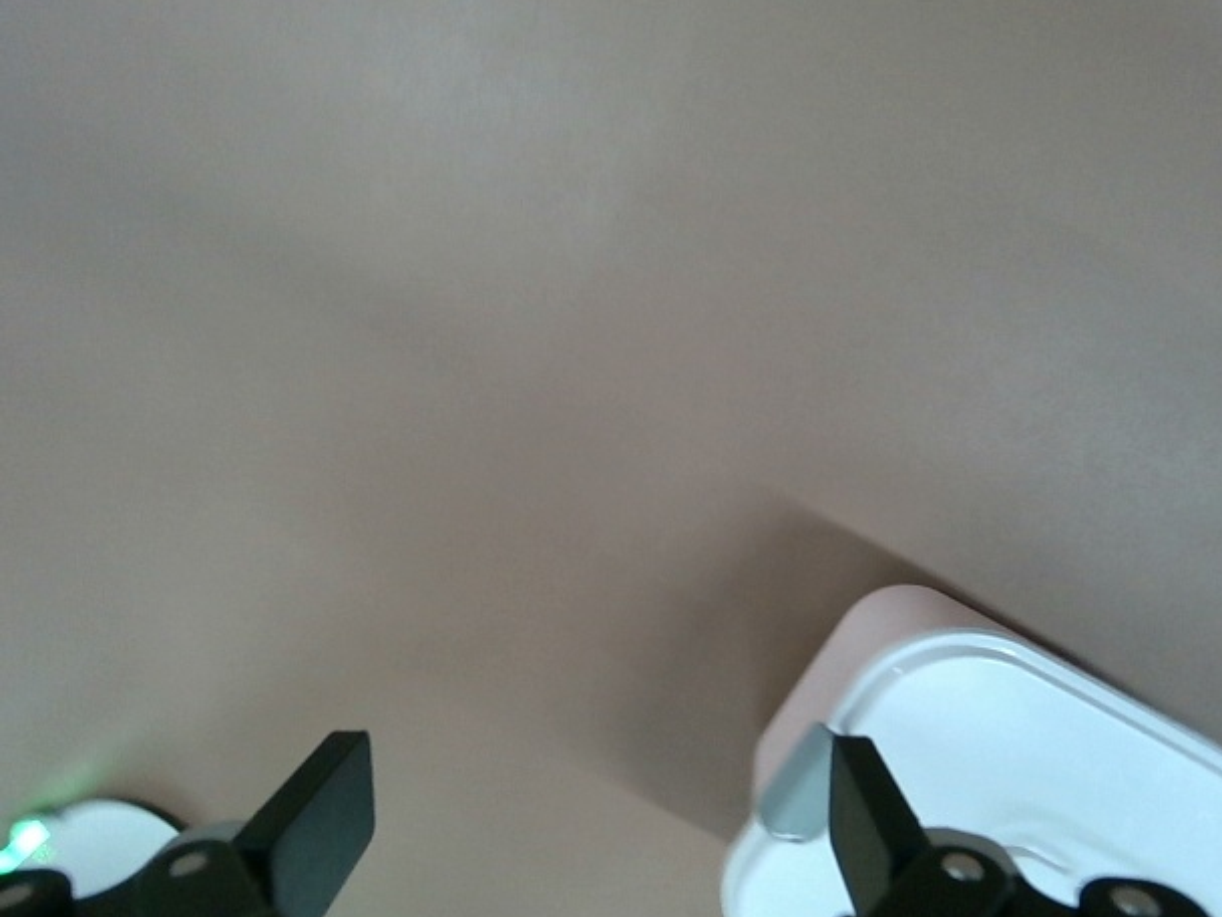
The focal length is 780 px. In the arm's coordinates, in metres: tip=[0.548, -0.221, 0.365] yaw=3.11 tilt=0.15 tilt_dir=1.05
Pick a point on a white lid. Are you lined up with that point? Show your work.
White lid: pixel (1007, 745)
Going straight down, the gripper lands at: (672, 457)
Error right in the image ~ 0.175 m
Error up in the image ~ -0.122 m
Image right, in the arm's axes = (cos(yaw), sin(yaw)) = (cos(3.11), sin(3.11)) = (-1.000, 0.032)
Image up, in the arm's axes = (-sin(yaw), cos(yaw)) = (-0.032, -1.000)
Move = error right * image right + error up * image up = 0.175 * (-1.000, 0.032) + (-0.122) * (-0.032, -1.000) = (-0.171, 0.128) m
New position = tip + move = (0.548, -0.221) + (-0.171, 0.128) = (0.377, -0.093) m
Distance to move = sqrt((-0.171)**2 + 0.128**2) = 0.214 m
Lined up (within 0.02 m)? 0.214 >= 0.02, so no
